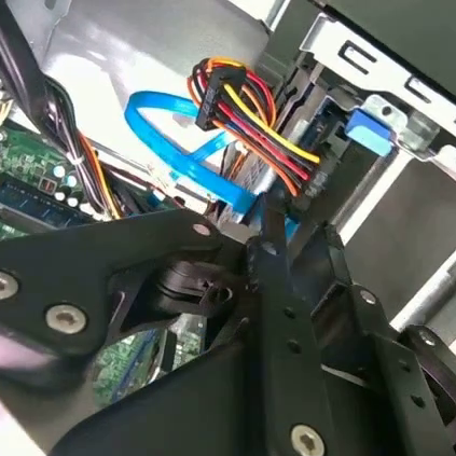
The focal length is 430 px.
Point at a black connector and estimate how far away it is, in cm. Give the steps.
Position in the image: (232, 76)
Edge pixels: (202, 128), (232, 67)
Span in pixels = sqrt((232 - 202)^2 + (128 - 67)^2) = 68 px
True span ≈ 2.5 cm
Distance = focal length * true span / span in pixels = 430 * 2.5 / 68 = 15.8 cm
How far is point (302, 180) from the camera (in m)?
0.161
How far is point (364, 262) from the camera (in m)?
0.275
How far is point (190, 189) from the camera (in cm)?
27.3
